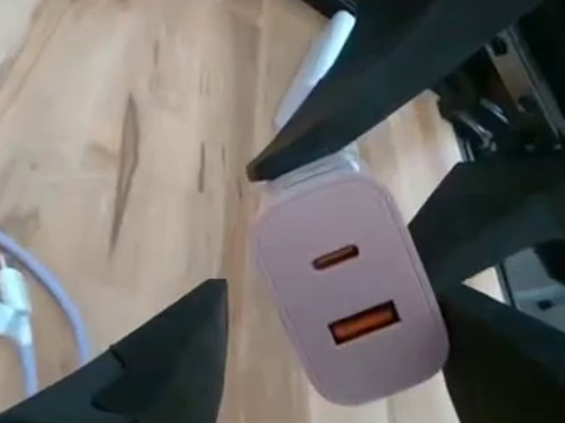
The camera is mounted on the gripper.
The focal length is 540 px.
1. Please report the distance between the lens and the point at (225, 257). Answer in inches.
10.7 inches
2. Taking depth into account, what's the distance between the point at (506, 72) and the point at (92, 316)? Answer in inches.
6.9 inches
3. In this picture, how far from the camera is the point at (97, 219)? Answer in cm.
23.8 centimeters
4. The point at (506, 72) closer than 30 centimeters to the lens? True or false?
true
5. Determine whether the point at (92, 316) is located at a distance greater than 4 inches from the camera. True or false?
true
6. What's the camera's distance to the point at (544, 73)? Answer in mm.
167 millimeters
